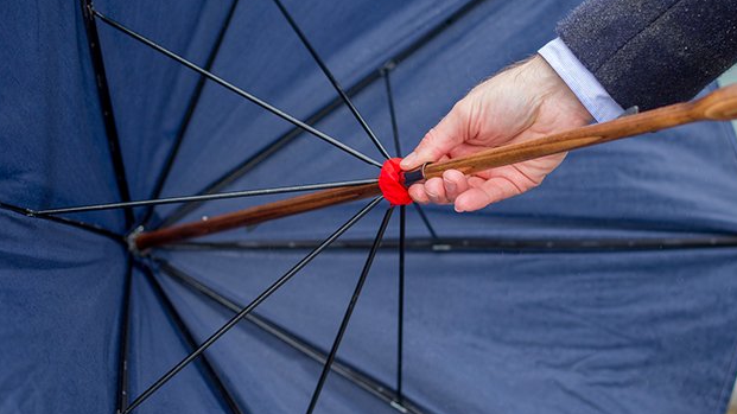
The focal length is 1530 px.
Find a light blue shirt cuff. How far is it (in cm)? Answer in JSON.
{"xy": [580, 81], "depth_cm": 123.4}
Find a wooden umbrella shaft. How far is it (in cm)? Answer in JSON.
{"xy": [528, 151], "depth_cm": 113.1}
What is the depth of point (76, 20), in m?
1.262
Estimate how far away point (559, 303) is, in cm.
156.7
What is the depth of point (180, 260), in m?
1.477
